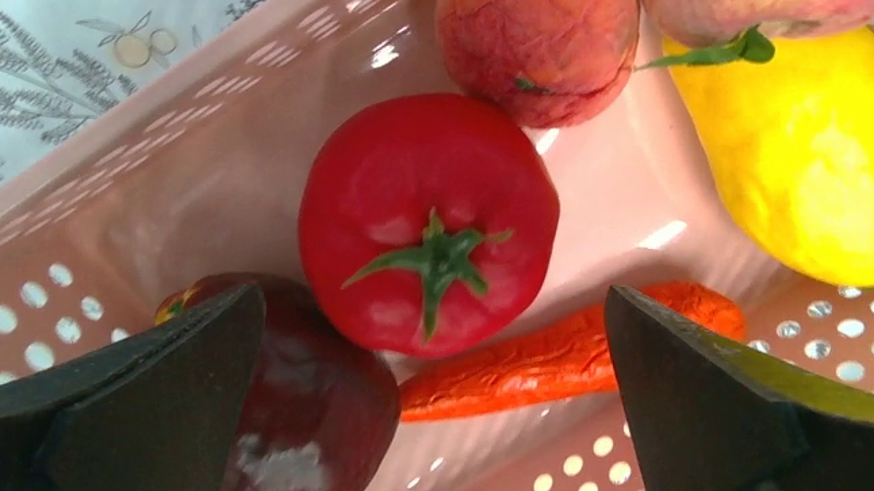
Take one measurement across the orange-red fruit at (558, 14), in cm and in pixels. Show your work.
Actual size ≈ 5.6 cm
Opposite edges: (436, 32), (639, 3)
Size in the image = √((639 − 436)² + (32 − 3)²) = 205 px
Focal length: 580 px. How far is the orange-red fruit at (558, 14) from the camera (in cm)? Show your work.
Depth = focal length × actual size ÷ size in the image = 580 × 5.6 ÷ 205 = 15.8 cm
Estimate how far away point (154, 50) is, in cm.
19.8
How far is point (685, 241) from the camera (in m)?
0.242
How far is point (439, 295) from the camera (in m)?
0.160
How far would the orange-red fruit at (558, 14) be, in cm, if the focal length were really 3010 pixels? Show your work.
Depth = focal length × actual size ÷ size in the image = 3010 × 5.6 ÷ 205 = 82.2 cm
